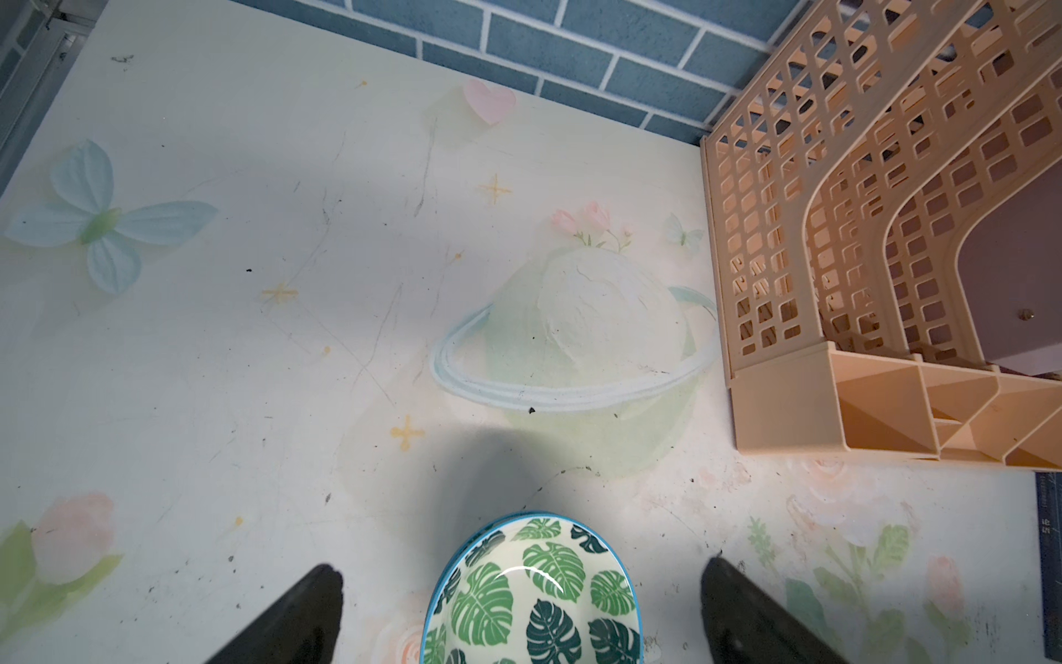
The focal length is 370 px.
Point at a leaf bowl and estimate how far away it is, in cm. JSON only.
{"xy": [532, 598], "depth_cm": 24.1}
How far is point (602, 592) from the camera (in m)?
0.227
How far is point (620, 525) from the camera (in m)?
0.289
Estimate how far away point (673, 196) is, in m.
0.389
